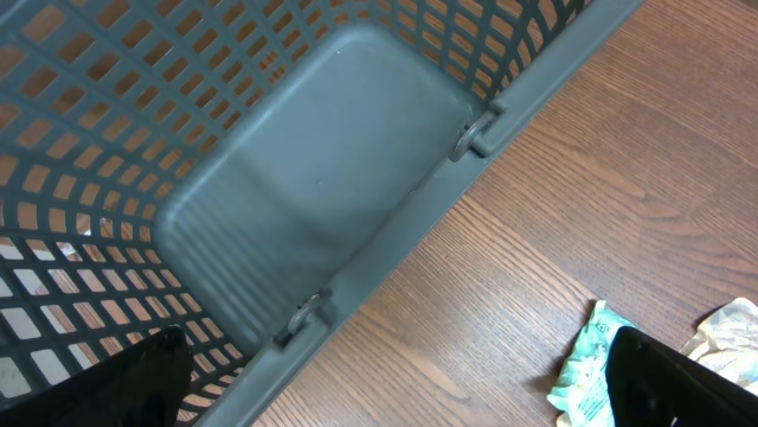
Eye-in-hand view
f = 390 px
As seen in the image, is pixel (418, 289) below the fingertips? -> No.
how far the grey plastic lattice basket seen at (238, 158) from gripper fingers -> 0.399 metres from the fingertips.
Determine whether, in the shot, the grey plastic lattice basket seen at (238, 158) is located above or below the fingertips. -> The grey plastic lattice basket seen at (238, 158) appears above the fingertips in the shot.
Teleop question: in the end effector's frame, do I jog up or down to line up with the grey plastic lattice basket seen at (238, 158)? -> It's down in the gripper's frame.
